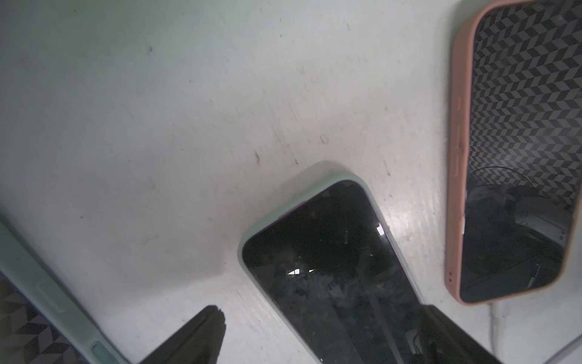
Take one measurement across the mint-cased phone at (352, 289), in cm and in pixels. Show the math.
True size ≈ 7.4 cm
Edge pixels: (293, 327), (398, 260)
Size in pixels = sqrt((398 - 293)^2 + (327 - 260)^2) = 125 px
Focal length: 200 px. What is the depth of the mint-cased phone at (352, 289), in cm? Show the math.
Distance = focal length * true size / size in pixels = 200 * 7.4 / 125 = 11.8 cm
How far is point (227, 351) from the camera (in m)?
0.127
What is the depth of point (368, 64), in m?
0.093
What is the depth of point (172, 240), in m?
0.105
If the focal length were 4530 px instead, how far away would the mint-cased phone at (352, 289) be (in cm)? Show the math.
Distance = focal length * true size / size in pixels = 4530 * 7.4 / 125 = 268.2 cm
